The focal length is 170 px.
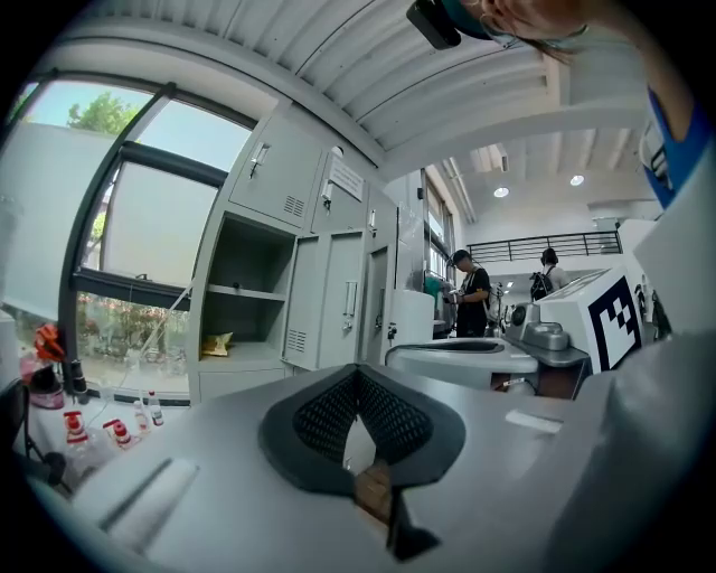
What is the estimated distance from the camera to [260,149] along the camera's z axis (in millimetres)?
446

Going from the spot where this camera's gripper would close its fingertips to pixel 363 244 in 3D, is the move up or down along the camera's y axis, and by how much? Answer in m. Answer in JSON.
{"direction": "up", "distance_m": 0.162}

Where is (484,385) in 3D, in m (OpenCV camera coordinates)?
(0.072, 0.058, 0.073)

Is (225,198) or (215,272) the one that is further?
(215,272)

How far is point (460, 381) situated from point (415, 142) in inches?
84.54

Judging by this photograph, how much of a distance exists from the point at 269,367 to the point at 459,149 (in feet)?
7.076

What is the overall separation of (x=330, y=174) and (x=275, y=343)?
751 mm

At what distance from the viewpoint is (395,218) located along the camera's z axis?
41.17 inches

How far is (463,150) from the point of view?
1.227 metres

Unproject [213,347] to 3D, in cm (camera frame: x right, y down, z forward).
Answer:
(-43.9, 19.5, 40.1)

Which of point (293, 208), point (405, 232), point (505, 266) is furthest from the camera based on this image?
point (505, 266)

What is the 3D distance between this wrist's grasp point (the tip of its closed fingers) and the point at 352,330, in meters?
0.329

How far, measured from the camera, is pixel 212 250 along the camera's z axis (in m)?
0.369

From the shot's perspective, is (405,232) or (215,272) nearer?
(215,272)

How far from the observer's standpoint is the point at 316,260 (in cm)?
51.5

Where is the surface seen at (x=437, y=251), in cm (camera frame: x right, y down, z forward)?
(202.2, -81.7, 400.3)

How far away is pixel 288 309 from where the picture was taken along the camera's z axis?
52.8cm

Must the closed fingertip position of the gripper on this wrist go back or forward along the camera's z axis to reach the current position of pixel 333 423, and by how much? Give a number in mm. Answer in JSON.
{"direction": "back", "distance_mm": 35}

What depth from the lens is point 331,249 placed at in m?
0.510

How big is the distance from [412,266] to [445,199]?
5.058 m

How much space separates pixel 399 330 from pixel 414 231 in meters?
0.792

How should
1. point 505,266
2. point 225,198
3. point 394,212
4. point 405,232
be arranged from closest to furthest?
point 225,198 → point 394,212 → point 405,232 → point 505,266

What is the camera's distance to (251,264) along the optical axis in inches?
31.24

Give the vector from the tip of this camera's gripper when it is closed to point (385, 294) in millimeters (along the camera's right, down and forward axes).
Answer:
(79, -17, 418)

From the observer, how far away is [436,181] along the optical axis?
13.739 feet

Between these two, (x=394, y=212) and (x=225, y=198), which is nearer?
(x=225, y=198)

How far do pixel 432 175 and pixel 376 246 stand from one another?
15.117 ft
